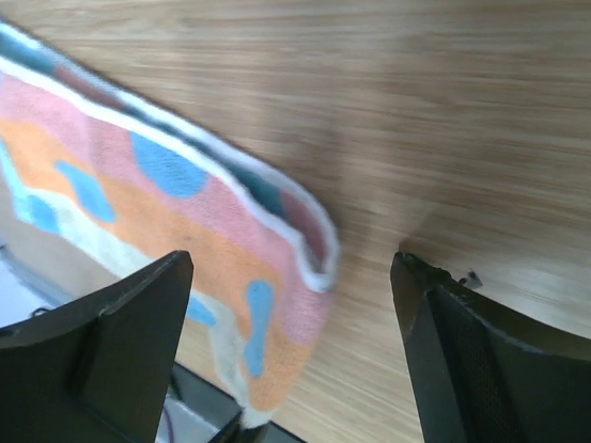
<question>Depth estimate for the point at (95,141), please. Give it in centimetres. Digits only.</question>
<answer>19.9</answer>
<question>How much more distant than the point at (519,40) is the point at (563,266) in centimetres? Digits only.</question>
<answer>2.7</answer>
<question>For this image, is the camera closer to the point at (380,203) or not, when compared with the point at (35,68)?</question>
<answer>yes</answer>
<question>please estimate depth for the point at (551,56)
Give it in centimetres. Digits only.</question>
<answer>8.7</answer>
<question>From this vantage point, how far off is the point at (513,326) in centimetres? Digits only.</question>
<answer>8.5</answer>
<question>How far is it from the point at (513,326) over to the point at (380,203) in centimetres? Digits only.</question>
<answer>6.3</answer>
